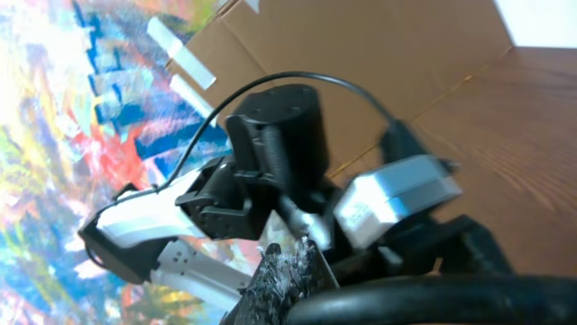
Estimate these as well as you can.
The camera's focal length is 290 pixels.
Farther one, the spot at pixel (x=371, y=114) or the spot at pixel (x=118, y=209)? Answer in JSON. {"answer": "spot at pixel (x=371, y=114)"}
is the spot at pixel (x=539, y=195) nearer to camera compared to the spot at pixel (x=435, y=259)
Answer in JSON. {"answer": false}
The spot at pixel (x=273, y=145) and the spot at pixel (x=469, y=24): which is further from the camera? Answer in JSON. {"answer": "spot at pixel (x=469, y=24)"}
